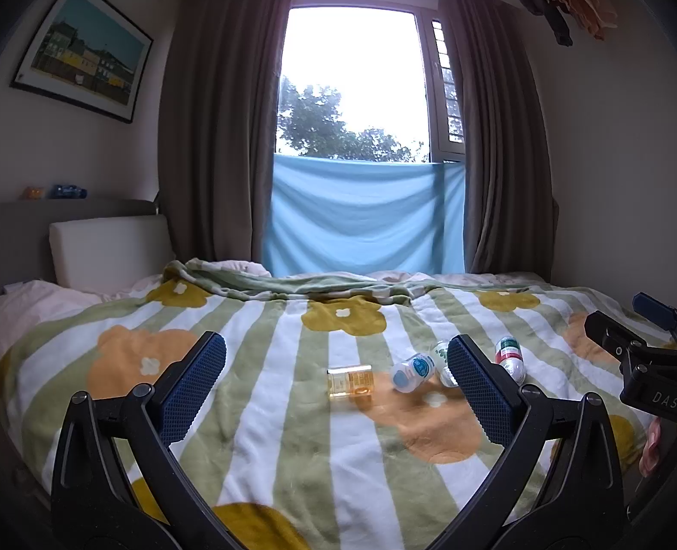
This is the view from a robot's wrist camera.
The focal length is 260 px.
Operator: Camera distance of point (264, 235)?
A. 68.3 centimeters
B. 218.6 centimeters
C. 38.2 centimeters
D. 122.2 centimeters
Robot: D. 122.2 centimeters
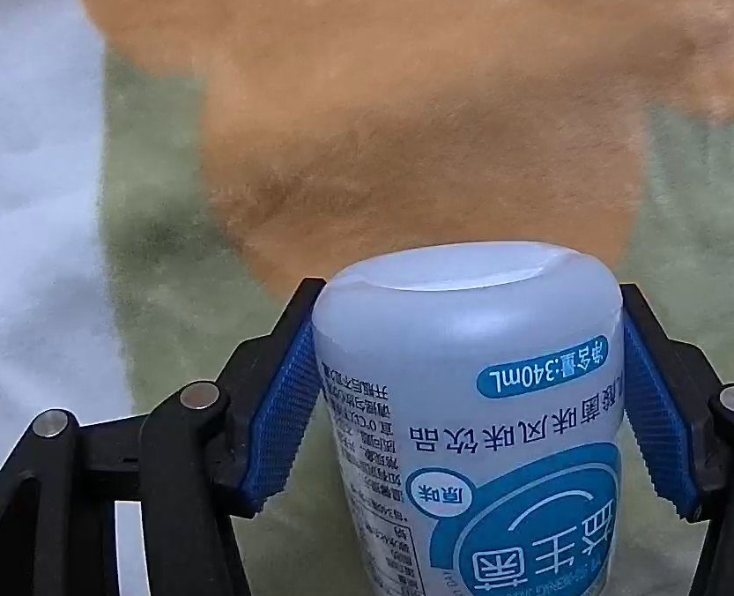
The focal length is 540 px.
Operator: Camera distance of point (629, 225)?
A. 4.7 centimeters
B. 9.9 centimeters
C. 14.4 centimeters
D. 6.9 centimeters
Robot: C. 14.4 centimeters
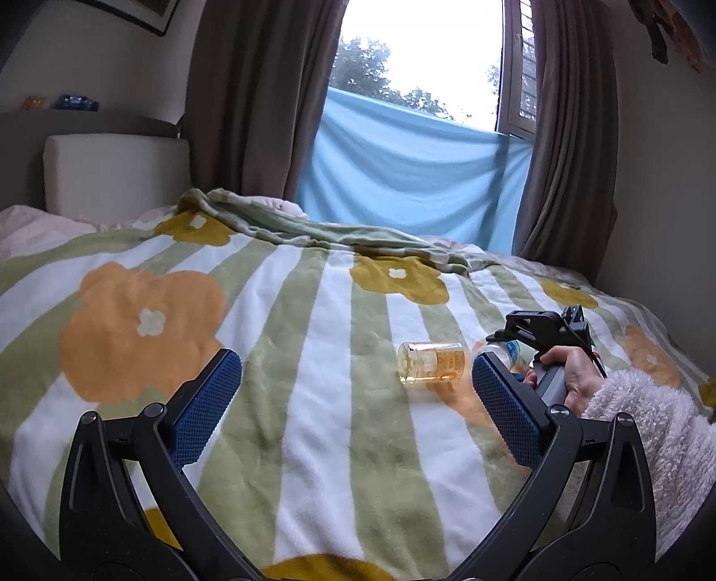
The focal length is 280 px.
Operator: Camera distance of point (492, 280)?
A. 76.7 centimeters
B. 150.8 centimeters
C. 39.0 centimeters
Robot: A. 76.7 centimeters
